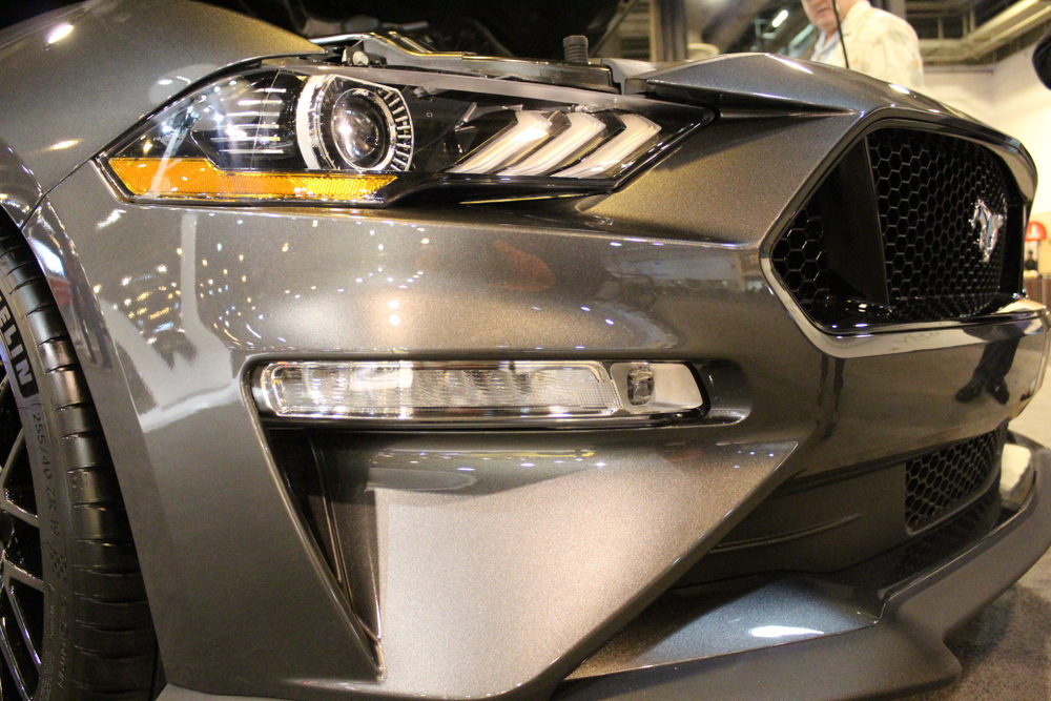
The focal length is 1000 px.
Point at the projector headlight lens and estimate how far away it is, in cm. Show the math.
Location: (388, 137)
Opposite edges: (102, 158), (707, 120)
Span in the image = √((707 − 102)² + (158 − 120)²) = 606 px
Physical span ≈ 61.4 cm
Depth = focal length × physical span / span in the image = 1000 × 61.4 / 606 = 101.3 cm
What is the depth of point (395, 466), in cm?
97.4
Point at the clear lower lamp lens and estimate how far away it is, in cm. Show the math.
Location: (476, 389)
Opposite edges: (252, 389), (700, 392)
Span in the image = √((700 − 252)² + (392 − 389)²) = 448 px
Physical span ≈ 43.1 cm
Depth = focal length × physical span / span in the image = 1000 × 43.1 / 448 = 96.2 cm
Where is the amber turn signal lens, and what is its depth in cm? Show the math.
Location: (239, 181)
Opposite edges: (112, 170), (394, 179)
Span in the image = √((394 − 112)² + (179 − 170)²) = 282 px
Physical span ≈ 27.8 cm
Depth = focal length × physical span / span in the image = 1000 × 27.8 / 282 = 98.6 cm
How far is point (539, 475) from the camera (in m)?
0.960
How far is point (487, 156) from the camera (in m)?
1.025
